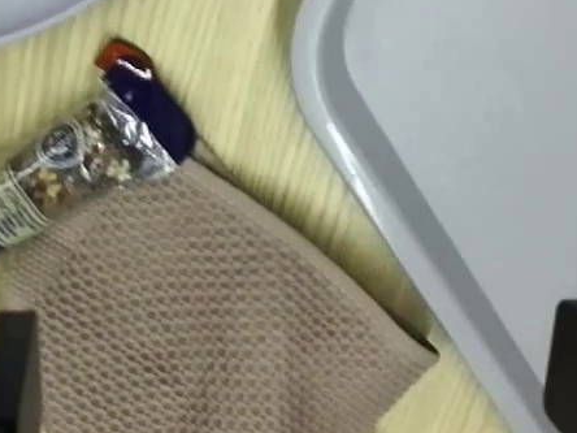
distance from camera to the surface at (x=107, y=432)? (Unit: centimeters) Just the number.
38.7
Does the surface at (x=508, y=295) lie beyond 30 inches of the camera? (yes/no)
No
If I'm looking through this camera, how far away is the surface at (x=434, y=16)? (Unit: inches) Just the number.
14.0
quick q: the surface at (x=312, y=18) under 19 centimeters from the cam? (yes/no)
No
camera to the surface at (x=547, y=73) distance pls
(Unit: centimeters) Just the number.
37.1
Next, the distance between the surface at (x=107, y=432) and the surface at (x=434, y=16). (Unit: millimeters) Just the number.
207
